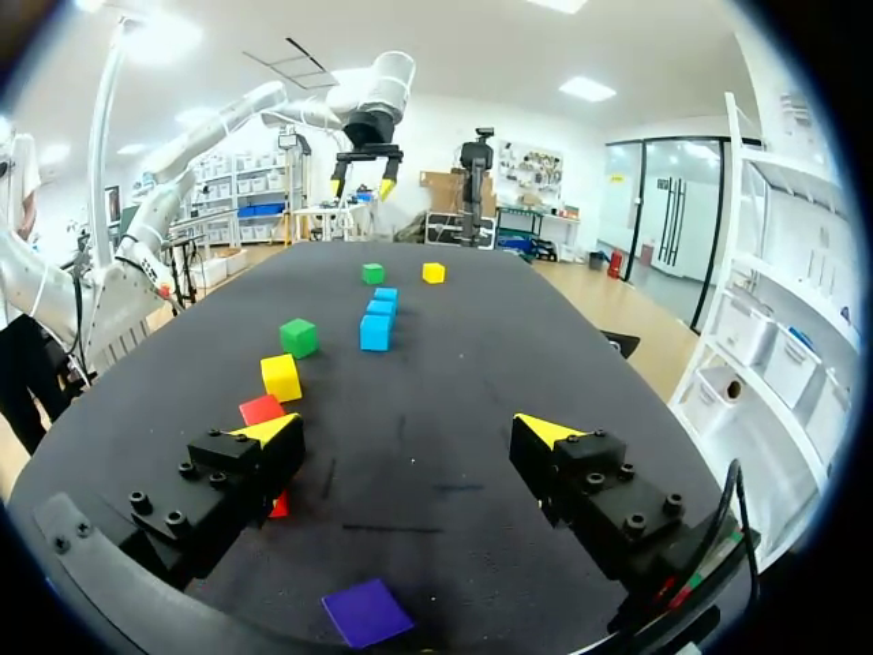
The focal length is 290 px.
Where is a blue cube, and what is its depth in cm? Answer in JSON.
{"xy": [374, 326], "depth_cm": 31.0}
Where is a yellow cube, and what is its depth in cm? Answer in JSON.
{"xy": [280, 375], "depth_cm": 22.0}
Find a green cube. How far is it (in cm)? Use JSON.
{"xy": [298, 335], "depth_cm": 28.2}
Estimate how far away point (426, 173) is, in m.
3.996
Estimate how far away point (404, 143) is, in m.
3.980
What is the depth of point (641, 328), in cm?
223.6
